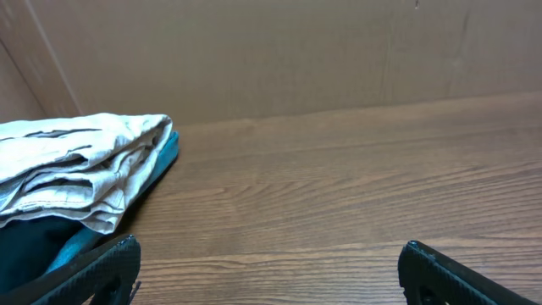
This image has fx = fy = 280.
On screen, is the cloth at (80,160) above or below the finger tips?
The cloth at (80,160) appears above the finger tips in the photo.
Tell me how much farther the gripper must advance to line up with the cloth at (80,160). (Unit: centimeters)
Looking down the gripper's axis, the fingertips are behind the cloth at (80,160) by 17.9 centimeters.
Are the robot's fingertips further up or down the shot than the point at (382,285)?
In the shot, the robot's fingertips appear further up.
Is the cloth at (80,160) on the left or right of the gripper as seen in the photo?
With the gripper as reference, the cloth at (80,160) sits to the left.
